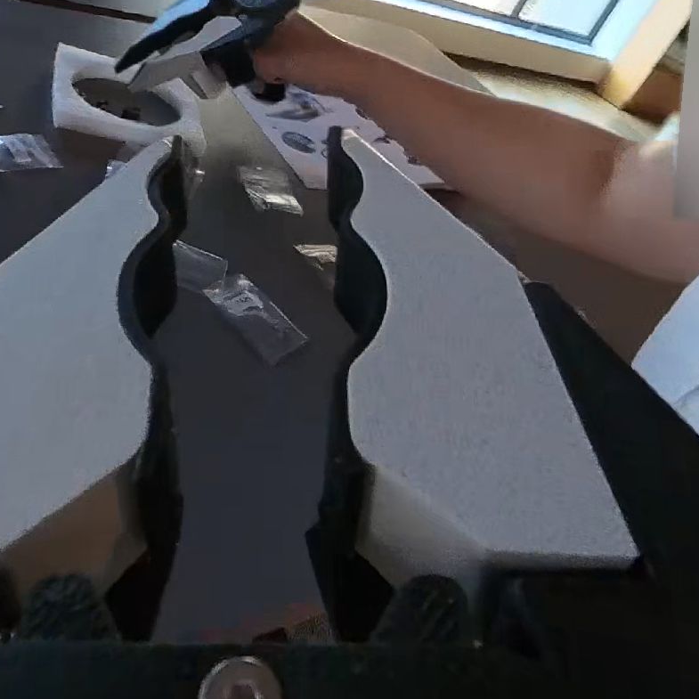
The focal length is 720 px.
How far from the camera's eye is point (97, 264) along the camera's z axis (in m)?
0.094

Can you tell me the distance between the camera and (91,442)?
74mm

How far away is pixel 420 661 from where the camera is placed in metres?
0.059

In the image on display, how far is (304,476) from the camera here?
0.369 meters

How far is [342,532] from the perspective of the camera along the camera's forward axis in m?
0.350

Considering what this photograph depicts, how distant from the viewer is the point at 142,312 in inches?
3.76

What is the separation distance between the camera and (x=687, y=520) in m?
0.074
